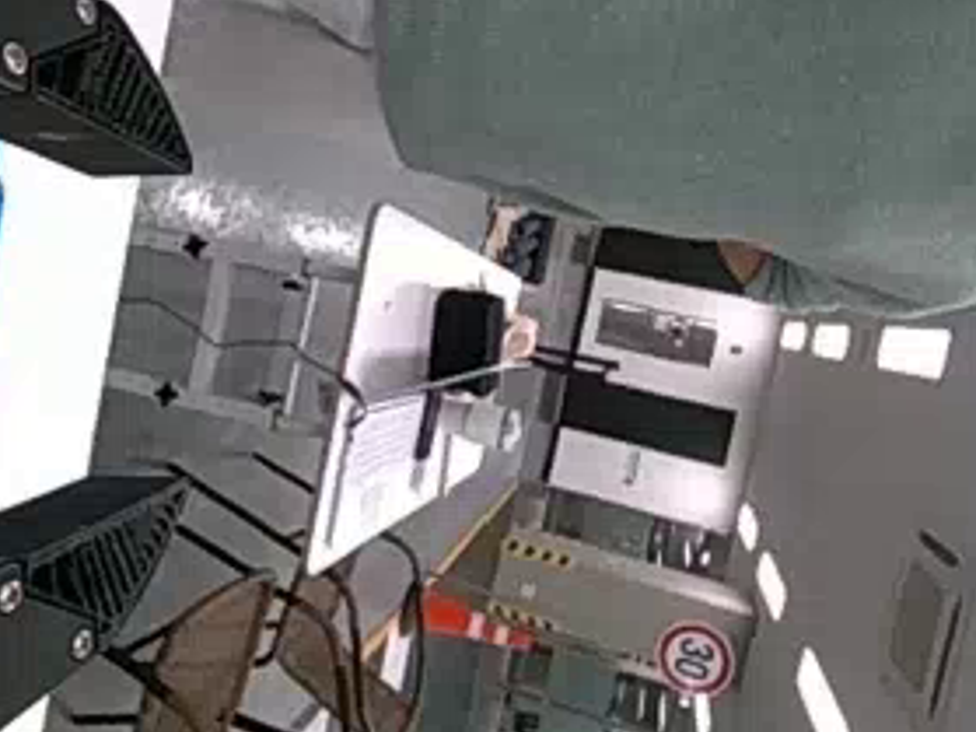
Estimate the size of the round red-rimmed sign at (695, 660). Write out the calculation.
Real size ≈ 43.0 cm
Edges: (659, 660), (732, 660)
Size in the image = 732 - 659 = 73 px
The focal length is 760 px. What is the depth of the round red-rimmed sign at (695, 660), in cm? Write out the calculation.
Depth = focal length × real size / size in the image = 760 × 43.0 / 73 = 447.7 cm
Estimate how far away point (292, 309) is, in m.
2.462
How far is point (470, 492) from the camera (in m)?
6.225
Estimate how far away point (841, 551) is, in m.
5.150
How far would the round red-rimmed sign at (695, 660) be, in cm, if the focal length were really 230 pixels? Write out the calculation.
Depth = focal length × real size / size in the image = 230 × 43.0 / 73 = 135.5 cm
